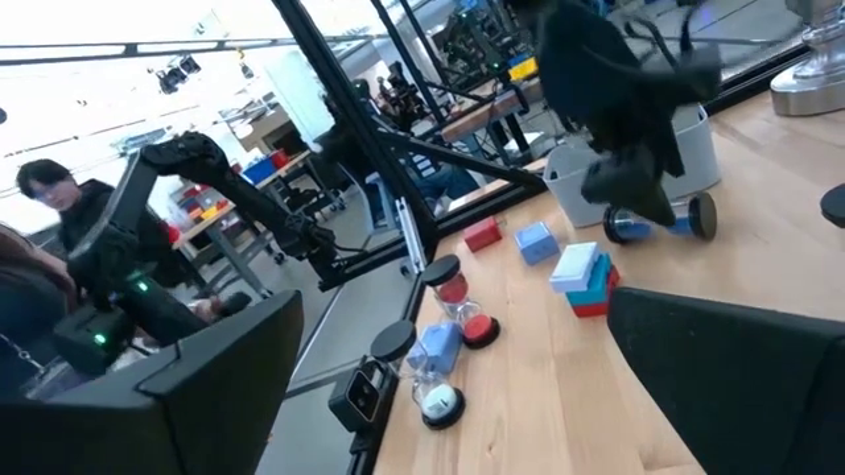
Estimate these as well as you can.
(1) Would you say the black round cap at (439, 272) is less than 20 centimeters from the gripper's fingertips?
A) No B) Yes
Solution: A)
